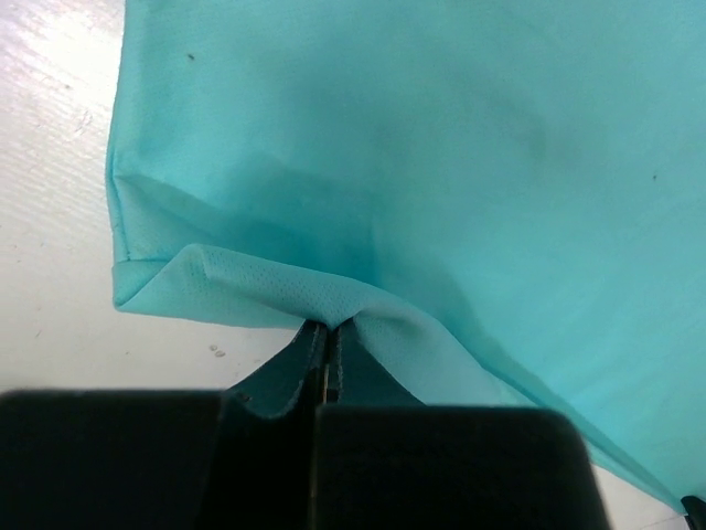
[request] What's the distance to the surface at (457,175) from the camera position? In centimeters, please.
[reply] 18.7 cm.
[request] What depth would a depth sensor at the camera report for the surface at (537,260)? In centimeters, please.
[reply] 21.9 cm.
[request] Does the surface at (382,151) appear closer to the camera than the surface at (693,378) in this picture?
[reply] Yes.
[request] Distance of the surface at (579,104) from the lens? In centimeters, please.
[reply] 18.0 cm.
[request] What depth does the camera see the surface at (125,96) at? In centimeters, please.
[reply] 15.0 cm.
[request] Estimate the true distance between the surface at (579,104) and the surface at (457,175). In centimeters, please.
[reply] 5.8 cm.
